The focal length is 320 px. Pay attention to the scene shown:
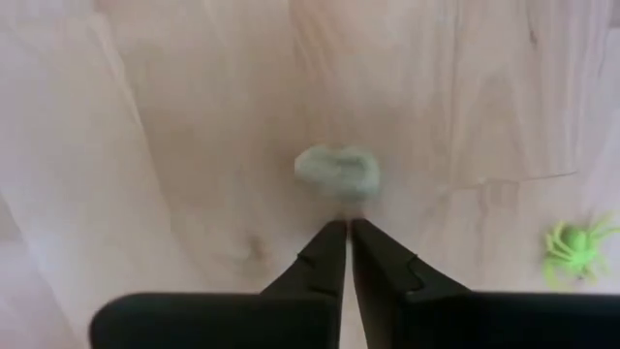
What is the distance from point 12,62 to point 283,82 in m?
0.073

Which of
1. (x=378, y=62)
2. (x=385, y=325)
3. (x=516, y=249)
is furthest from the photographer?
(x=516, y=249)

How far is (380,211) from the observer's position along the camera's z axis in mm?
102

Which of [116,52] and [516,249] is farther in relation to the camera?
[516,249]

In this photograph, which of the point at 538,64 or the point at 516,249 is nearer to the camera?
the point at 538,64

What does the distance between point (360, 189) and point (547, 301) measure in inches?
2.53

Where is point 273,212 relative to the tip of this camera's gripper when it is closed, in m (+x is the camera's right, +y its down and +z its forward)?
(-0.023, -0.006, -0.008)

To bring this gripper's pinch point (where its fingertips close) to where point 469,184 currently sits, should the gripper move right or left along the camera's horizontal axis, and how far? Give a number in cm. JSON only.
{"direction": "right", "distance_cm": 3.9}

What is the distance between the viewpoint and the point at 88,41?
8.3 cm

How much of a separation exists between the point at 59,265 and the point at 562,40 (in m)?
0.172

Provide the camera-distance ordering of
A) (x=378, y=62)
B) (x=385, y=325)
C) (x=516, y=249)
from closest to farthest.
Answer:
(x=385, y=325) → (x=378, y=62) → (x=516, y=249)

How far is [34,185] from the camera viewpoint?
0.318 feet

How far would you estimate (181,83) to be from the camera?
8.8 centimetres

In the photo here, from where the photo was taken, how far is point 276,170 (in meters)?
0.097

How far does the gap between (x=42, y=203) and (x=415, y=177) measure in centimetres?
11.8

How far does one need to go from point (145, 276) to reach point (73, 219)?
0.030 metres

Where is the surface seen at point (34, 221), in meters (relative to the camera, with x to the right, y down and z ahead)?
(-0.091, 0.015, 0.101)

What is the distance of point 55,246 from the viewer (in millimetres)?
105

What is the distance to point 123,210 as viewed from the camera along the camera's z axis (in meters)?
0.100

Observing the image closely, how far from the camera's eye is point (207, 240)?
10.4 centimetres

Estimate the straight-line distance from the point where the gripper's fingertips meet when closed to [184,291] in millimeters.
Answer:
60

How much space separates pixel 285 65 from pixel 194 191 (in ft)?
0.155

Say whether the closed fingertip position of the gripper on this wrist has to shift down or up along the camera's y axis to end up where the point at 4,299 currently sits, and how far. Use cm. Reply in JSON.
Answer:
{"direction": "down", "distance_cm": 2.6}

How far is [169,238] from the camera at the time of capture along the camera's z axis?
0.103m

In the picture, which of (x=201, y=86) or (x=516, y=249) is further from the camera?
(x=516, y=249)

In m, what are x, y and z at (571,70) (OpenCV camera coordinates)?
(0.074, -0.030, 0.090)

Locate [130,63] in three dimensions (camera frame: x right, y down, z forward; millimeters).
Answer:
(-50, -30, 85)
